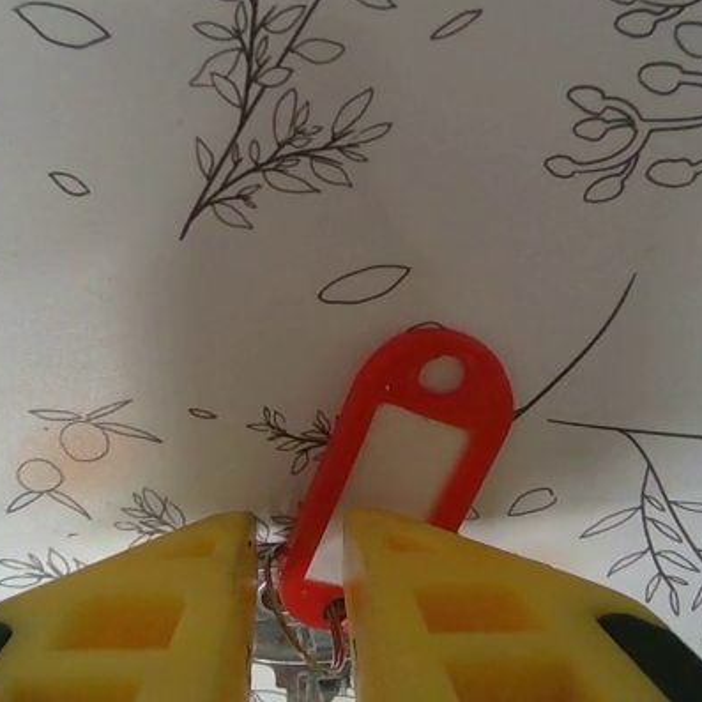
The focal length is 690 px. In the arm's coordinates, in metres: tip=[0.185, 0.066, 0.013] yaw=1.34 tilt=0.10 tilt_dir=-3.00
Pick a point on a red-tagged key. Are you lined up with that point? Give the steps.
Red-tagged key: at (402, 446)
Going straight down, the gripper lands at: (300, 524)
Gap right in the image ≈ 0.014 m
Gap up in the image ≈ 0.012 m
Image right, in the arm's axes = (cos(yaw), sin(yaw)) = (cos(1.34), sin(1.34)) = (0.229, 0.973)
Image up, in the arm's axes = (-sin(yaw), cos(yaw)) = (-0.973, 0.229)
Move = gap right · image right + gap up · image up = 0.014 · (0.229, 0.973) + 0.012 · (-0.973, 0.229) = (-0.008, 0.016) m
Target = tip + move = (0.185, 0.066) + (-0.008, 0.016) = (0.177, 0.082) m
Length of the move = √((-0.008)² + 0.016²) = 0.018 m
Lined up (within 0.02 m)? 0.018 < 0.02, so yes
